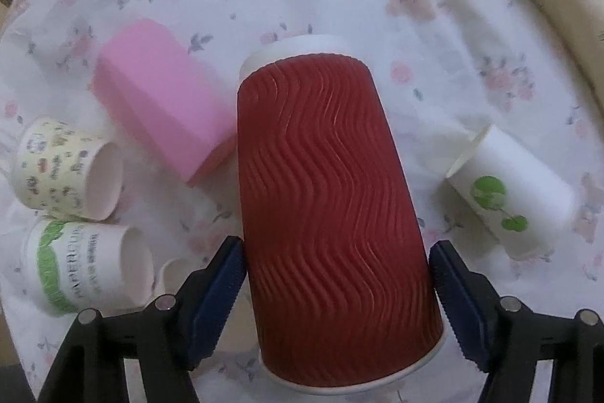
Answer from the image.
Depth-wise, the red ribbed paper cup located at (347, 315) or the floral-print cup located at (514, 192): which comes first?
The red ribbed paper cup.
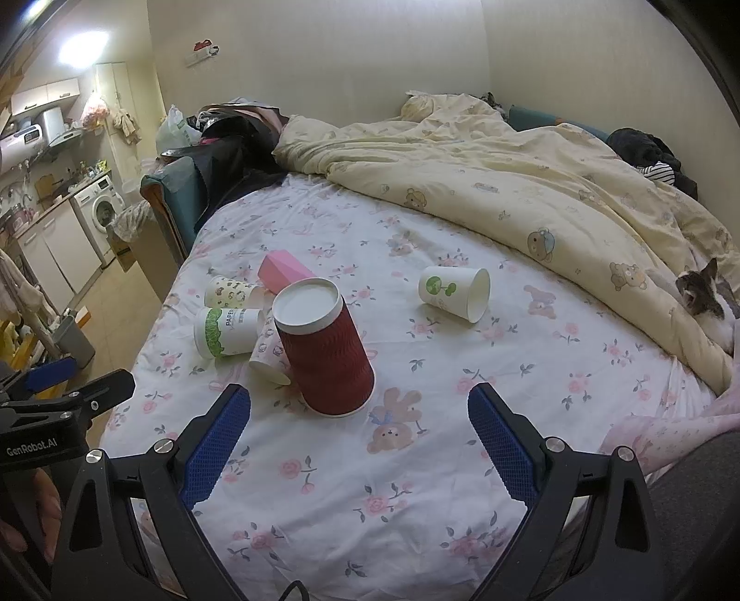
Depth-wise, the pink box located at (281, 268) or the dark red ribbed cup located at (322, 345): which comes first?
The dark red ribbed cup.
